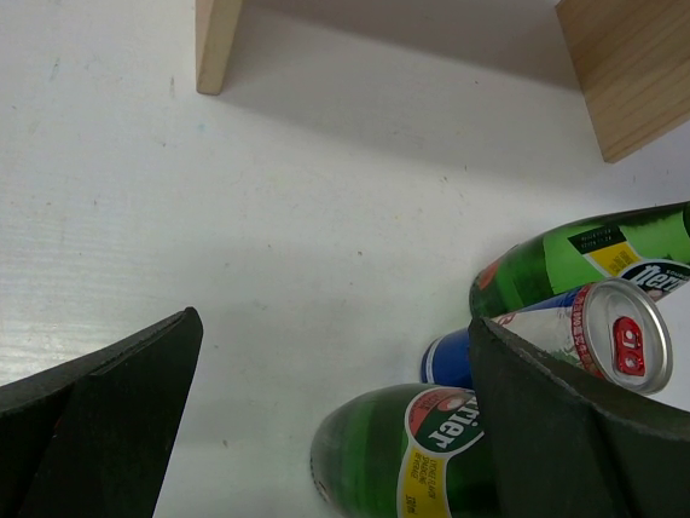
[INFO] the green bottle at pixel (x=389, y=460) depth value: 18 centimetres
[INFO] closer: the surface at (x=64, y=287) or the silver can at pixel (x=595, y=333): The silver can at pixel (x=595, y=333)
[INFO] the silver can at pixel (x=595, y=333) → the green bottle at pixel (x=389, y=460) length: 10 centimetres
